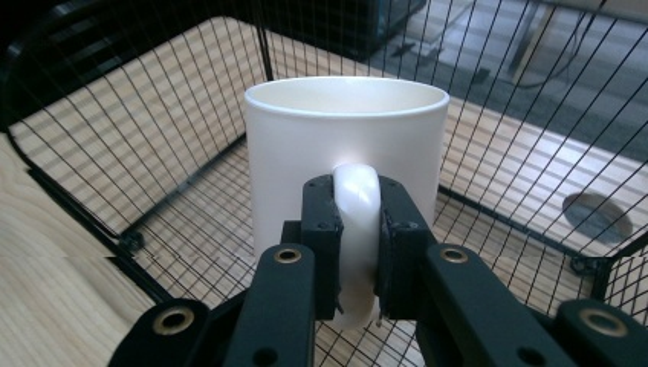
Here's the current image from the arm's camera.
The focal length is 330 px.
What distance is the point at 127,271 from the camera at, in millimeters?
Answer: 254 millimeters
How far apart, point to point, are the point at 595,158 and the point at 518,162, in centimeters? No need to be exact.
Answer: 7 centimeters
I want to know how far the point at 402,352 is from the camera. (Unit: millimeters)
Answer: 212 millimeters
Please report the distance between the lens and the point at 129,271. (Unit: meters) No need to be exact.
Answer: 0.25 meters
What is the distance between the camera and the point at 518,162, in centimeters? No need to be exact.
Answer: 30 centimeters
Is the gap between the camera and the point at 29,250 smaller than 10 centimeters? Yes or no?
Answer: no
